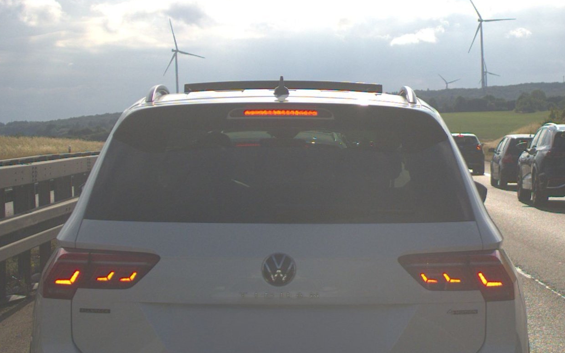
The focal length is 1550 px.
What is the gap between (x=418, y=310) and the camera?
506 cm

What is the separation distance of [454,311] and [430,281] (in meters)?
0.14

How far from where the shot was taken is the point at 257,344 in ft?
16.8

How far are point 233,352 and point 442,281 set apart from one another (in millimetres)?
724

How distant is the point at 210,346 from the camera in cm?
516

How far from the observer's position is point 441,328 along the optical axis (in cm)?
509

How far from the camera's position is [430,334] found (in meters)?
5.10

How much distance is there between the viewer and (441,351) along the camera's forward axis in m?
5.09

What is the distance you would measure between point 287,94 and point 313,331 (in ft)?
5.55

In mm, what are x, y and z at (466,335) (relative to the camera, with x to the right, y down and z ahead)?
(603, 517, 5100)

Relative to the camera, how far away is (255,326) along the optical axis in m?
5.12

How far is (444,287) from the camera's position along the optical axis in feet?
16.8

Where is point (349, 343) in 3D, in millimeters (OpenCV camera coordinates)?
(218, 543, 5100)

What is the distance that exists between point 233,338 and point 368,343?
1.76 feet

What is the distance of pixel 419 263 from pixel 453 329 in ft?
0.80

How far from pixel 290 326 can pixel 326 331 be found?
0.14 m

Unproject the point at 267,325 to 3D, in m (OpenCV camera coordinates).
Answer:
(-0.05, 0.49, 5.15)

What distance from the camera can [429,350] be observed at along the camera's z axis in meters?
5.06
